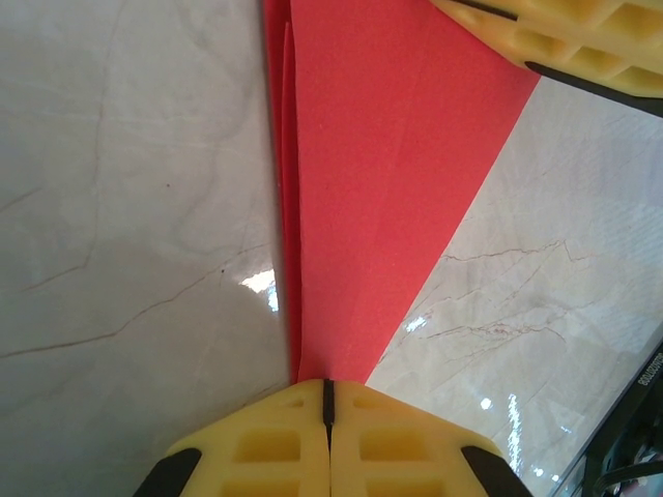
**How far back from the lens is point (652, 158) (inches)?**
I'd say 8.1 in.

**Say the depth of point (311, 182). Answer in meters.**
The depth is 0.077 m.

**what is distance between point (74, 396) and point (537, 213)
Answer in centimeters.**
roughly 14.2 cm

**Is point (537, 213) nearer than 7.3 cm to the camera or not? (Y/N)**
N

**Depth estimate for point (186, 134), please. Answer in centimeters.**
Depth: 6.3 cm.

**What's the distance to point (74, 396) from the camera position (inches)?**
2.4 in.

